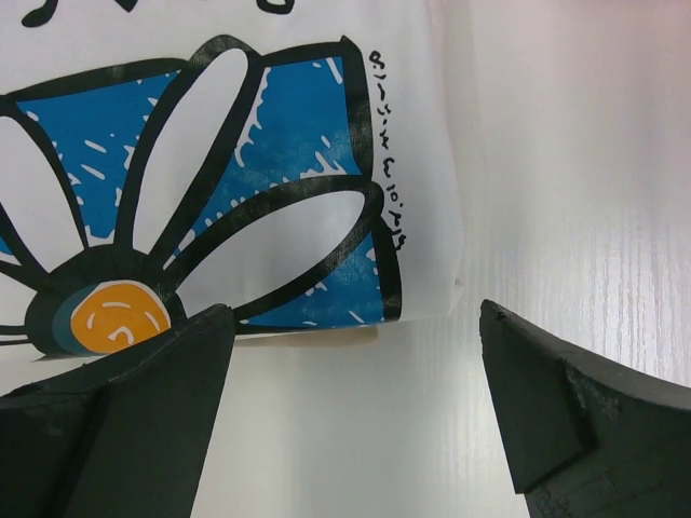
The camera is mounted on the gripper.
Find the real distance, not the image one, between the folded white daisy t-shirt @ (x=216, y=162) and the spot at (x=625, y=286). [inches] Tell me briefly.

Estimated: 7.5 inches.

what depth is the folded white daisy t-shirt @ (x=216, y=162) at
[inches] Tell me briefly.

I'd say 6.2 inches.

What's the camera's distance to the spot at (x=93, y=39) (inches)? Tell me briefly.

About 6.3 inches from the camera.

